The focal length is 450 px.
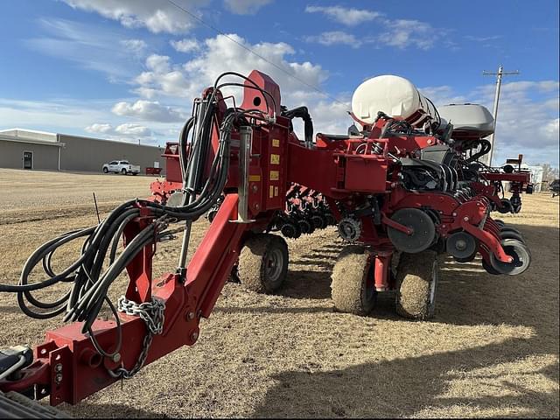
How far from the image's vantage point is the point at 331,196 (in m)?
4.62

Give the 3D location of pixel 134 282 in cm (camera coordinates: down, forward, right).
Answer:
(43, 268, -88)

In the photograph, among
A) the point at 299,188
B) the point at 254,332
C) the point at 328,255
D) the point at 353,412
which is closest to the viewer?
the point at 353,412

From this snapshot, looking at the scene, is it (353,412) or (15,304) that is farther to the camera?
(15,304)

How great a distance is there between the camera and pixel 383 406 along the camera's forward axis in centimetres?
303

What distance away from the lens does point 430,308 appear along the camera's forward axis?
15.7 ft

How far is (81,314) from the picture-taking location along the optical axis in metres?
2.27

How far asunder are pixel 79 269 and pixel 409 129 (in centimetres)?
527

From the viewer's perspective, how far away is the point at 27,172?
86.1 ft

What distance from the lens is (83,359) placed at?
7.59 feet

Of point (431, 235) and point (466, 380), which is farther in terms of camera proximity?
point (431, 235)

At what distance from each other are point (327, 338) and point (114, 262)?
2.48 meters

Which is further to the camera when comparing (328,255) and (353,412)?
(328,255)

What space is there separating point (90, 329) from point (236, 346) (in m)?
1.91

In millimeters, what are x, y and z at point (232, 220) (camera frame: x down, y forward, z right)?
(75, 3326, -356)

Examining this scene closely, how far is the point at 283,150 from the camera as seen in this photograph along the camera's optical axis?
13.5 ft

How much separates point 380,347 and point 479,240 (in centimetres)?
165

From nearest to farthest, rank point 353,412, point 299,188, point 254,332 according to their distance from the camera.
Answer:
1. point 353,412
2. point 254,332
3. point 299,188

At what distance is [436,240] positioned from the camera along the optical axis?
4.82 m

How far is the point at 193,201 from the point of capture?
290 cm

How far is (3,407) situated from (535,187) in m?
45.5

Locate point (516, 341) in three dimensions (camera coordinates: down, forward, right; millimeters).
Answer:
(1293, 4379, 2325)

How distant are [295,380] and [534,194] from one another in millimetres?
38794
